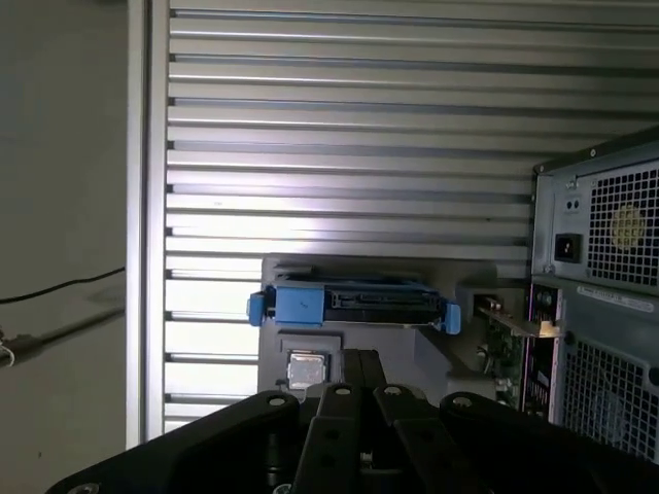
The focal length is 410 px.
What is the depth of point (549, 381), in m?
0.333
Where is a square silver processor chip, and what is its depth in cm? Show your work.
Location: (307, 369)
Opposite edges: (287, 371), (325, 371)
Apparent size = 325 − 287 = 38 px
Physical size ≈ 3.4 cm
Distance = focal length × physical size ÷ apparent size = 410 × 3.4 ÷ 38 = 36.7 cm
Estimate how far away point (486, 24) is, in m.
0.366
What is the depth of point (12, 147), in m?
1.158
